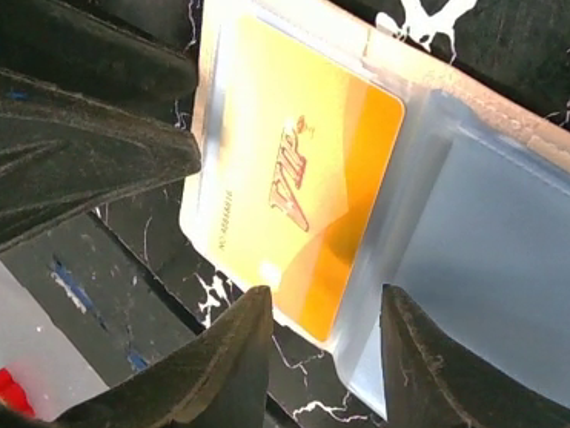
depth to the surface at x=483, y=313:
13.7 centimetres.
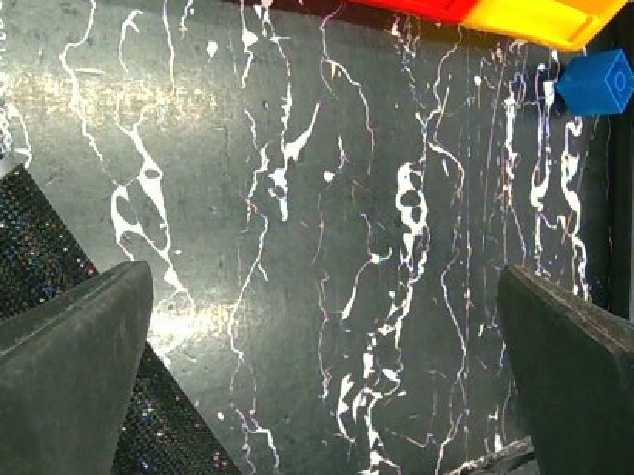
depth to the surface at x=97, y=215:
25.7 centimetres.
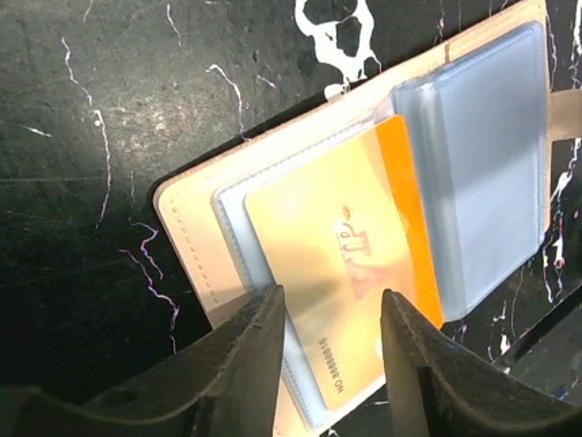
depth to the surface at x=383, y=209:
16.0 centimetres.
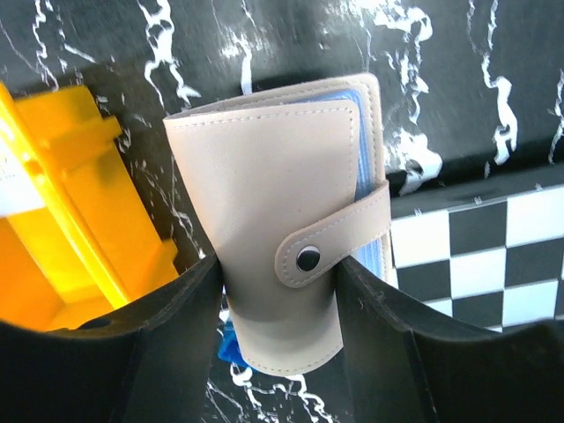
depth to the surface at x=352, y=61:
19.3 centimetres.
